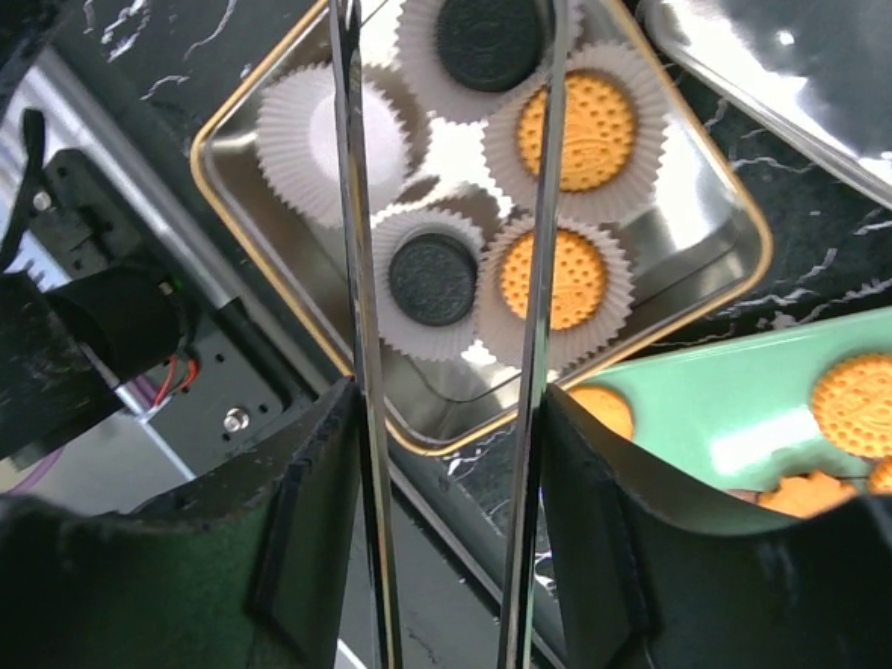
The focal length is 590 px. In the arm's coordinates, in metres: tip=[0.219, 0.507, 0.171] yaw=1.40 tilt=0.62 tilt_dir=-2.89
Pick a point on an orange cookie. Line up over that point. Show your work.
Orange cookie: pixel (871, 404)
Going straight down, the gripper lands at: (536, 266)
Offset right in the picture ≈ 0.148 m
Offset up in the picture ≈ -0.054 m
Picture right, in the arm's axes = (cos(yaw), sin(yaw)) = (cos(1.40), sin(1.40)) = (0.170, 0.985)
Picture up, in the arm's axes = (-sin(yaw), cos(yaw)) = (-0.985, 0.170)
Move = offset right * picture right + offset up * picture up = 0.148 * (0.170, 0.985) + (-0.054) * (-0.985, 0.170) = (0.078, 0.137) m
Target = tip + move = (0.219, 0.507) + (0.078, 0.137) = (0.297, 0.644) m
Length of the move = sqrt(0.078^2 + 0.137^2) = 0.158 m
Lined up to begin with (within 0.02 m)? 0.158 >= 0.02, so no
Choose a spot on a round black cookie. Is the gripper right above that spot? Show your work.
Round black cookie: pixel (489, 21)
Going straight down, the gripper lands at: (536, 266)
Offset right in the picture ≈ -0.022 m
Offset up in the picture ≈ 0.104 m
Picture right, in the arm's axes = (cos(yaw), sin(yaw)) = (cos(1.40), sin(1.40)) = (0.170, 0.985)
Picture up, in the arm's axes = (-sin(yaw), cos(yaw)) = (-0.985, 0.170)
Move = offset right * picture right + offset up * picture up = -0.022 * (0.170, 0.985) + 0.104 * (-0.985, 0.170) = (-0.106, -0.004) m
Target = tip + move = (0.219, 0.507) + (-0.106, -0.004) = (0.113, 0.503) m
Length of the move = sqrt((-0.106)^2 + (-0.004)^2) = 0.106 m
Lined up (within 0.02 m)? 0.106 >= 0.02, so no
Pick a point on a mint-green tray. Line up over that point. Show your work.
Mint-green tray: pixel (720, 410)
Going straight down, the gripper lands at: (536, 266)
Offset right in the picture ≈ 0.090 m
Offset up in the picture ≈ -0.070 m
Picture right, in the arm's axes = (cos(yaw), sin(yaw)) = (cos(1.40), sin(1.40)) = (0.170, 0.985)
Picture up, in the arm's axes = (-sin(yaw), cos(yaw)) = (-0.985, 0.170)
Move = offset right * picture right + offset up * picture up = 0.090 * (0.170, 0.985) + (-0.070) * (-0.985, 0.170) = (0.084, 0.077) m
Target = tip + move = (0.219, 0.507) + (0.084, 0.077) = (0.303, 0.584) m
Length of the move = sqrt(0.084^2 + 0.077^2) = 0.114 m
Lined up to begin with (within 0.02 m)? 0.114 >= 0.02, so no
